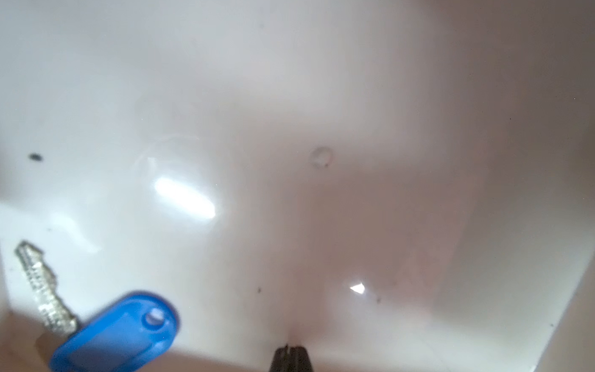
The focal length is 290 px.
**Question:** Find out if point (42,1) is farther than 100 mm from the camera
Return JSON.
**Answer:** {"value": false}

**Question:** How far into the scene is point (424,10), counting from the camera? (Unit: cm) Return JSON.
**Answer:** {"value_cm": 7.3}

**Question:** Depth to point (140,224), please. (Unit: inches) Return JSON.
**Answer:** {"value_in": 3.4}

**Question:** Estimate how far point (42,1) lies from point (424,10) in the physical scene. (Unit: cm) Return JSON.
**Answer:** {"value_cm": 9.1}

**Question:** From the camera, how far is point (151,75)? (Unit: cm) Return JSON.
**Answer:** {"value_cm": 7.5}

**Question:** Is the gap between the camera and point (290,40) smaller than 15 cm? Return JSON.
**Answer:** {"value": true}

